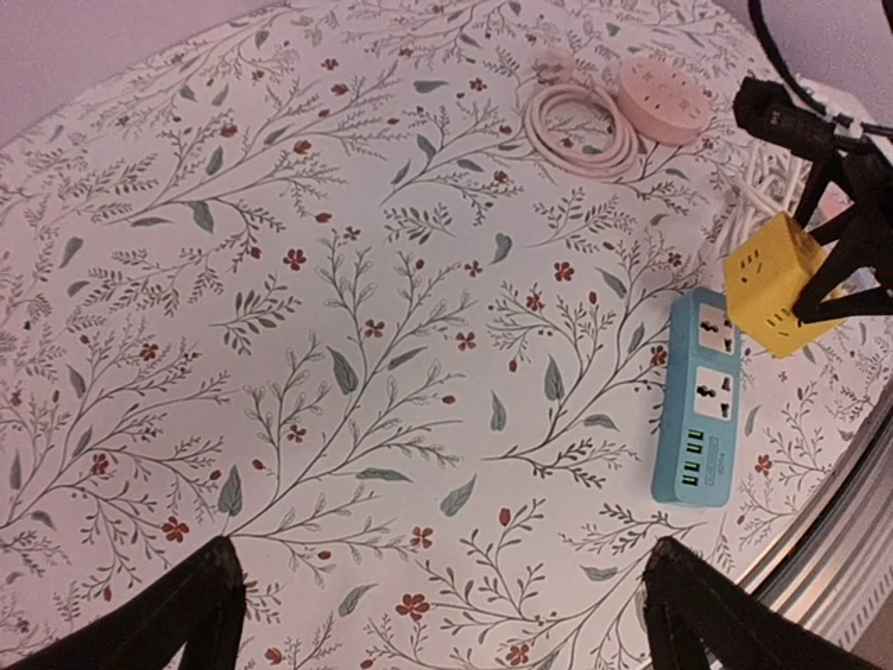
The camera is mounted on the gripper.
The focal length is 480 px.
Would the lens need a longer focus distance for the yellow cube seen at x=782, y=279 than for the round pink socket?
no
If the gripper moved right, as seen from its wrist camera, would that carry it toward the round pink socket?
yes
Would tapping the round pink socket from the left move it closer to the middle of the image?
no
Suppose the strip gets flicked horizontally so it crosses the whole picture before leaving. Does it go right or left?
left
